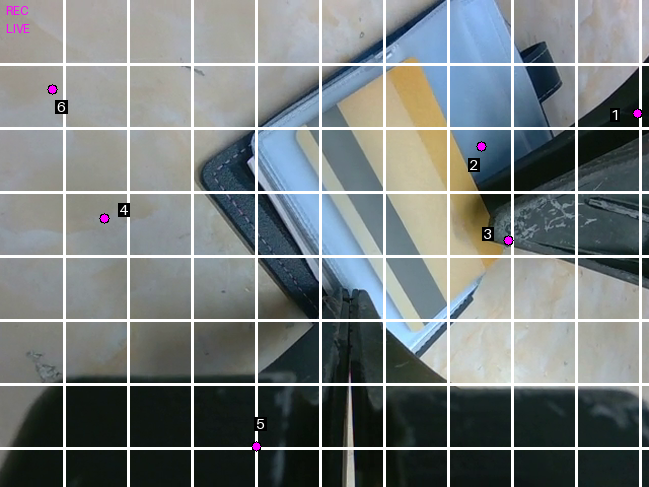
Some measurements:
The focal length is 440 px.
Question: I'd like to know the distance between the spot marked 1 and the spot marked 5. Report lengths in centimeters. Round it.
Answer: 19

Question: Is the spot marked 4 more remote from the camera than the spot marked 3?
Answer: No.

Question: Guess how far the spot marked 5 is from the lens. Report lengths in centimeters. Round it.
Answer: 3

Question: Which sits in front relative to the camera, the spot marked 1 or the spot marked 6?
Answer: spot marked 6

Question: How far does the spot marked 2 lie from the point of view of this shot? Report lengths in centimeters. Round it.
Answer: 18

